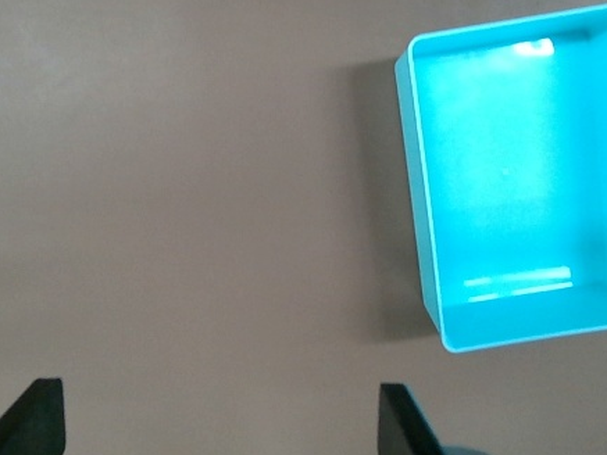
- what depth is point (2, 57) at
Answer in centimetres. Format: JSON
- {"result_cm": 57.8}
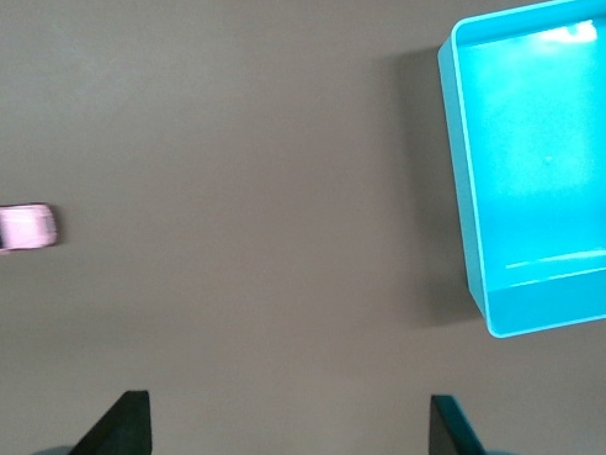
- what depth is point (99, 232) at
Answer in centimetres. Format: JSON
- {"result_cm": 59.0}
